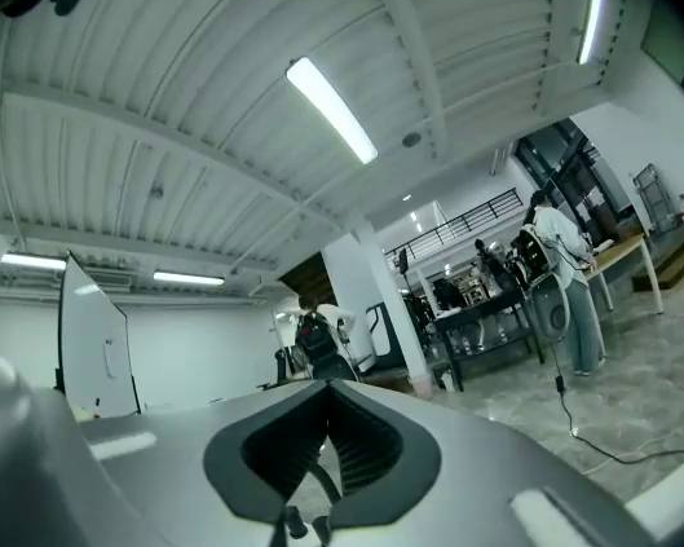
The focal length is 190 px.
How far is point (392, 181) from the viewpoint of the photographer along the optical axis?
110.32 inches

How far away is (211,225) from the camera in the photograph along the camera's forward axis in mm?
2359

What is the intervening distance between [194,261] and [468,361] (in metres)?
4.145

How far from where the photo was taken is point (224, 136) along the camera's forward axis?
1.413 m

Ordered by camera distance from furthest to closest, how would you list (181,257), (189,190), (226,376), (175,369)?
(226,376), (175,369), (181,257), (189,190)

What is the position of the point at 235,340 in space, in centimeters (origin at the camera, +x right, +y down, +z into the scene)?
(-244.2, 153.6, 398.4)

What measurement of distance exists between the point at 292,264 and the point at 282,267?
0.253m

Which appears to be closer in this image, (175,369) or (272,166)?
(272,166)

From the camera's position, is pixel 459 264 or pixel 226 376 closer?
pixel 226 376

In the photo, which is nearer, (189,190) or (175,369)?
(189,190)

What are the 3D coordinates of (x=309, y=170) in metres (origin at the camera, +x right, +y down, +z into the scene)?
(-0.371, -1.234, 2.178)

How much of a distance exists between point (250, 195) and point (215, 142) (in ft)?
2.685

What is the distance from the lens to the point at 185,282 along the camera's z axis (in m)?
3.324

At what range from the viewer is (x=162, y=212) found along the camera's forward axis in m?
1.777

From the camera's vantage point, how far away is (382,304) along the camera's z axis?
3.116 meters

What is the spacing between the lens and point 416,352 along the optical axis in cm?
231.6

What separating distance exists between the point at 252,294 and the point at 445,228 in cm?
730.0

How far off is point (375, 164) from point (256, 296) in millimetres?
3768

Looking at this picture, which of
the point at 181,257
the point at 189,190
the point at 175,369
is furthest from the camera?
the point at 175,369

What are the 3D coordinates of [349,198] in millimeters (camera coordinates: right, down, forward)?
(124, -1146, 2912)

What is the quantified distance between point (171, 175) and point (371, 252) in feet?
8.668

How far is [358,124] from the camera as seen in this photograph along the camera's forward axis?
1481 mm

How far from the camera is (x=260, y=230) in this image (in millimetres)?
2895
